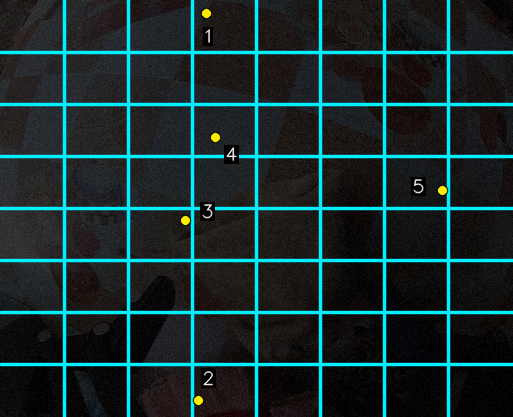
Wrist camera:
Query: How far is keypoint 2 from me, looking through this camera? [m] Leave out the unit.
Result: 0.101
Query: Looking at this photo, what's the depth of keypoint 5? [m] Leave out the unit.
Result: 0.120
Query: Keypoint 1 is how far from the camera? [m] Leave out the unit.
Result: 0.105
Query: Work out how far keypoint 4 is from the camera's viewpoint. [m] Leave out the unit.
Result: 0.116
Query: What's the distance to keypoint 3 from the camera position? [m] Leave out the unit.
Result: 0.121
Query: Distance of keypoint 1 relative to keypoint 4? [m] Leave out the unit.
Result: 0.083
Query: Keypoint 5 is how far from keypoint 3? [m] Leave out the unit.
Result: 0.160
